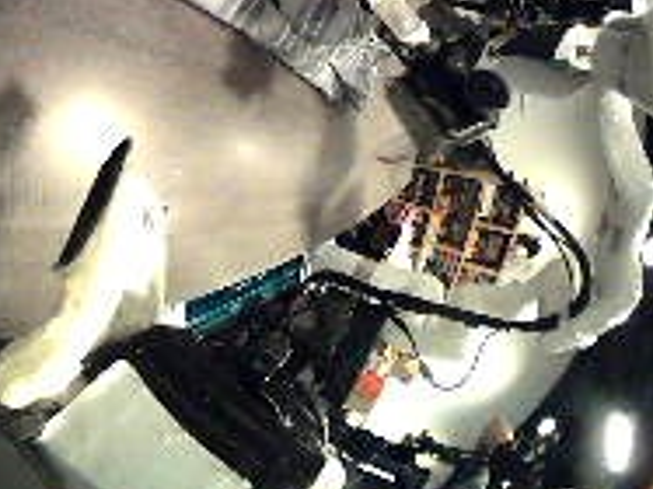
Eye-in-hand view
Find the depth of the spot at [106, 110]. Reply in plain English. The distance from the camera to the spot at [106, 110] comes out to 12.1 centimetres.
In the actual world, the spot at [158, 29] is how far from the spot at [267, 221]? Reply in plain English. A straight line from the spot at [158, 29] to the spot at [267, 221] would be 25.1 centimetres long.
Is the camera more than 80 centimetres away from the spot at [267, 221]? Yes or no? no
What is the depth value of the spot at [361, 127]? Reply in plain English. The z-distance from the camera to the spot at [361, 127] is 48.2 centimetres.
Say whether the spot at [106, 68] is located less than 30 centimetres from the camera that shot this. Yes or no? yes
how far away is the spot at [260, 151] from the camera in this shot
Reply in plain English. The spot at [260, 151] lies at roughly 27.3 centimetres from the camera.
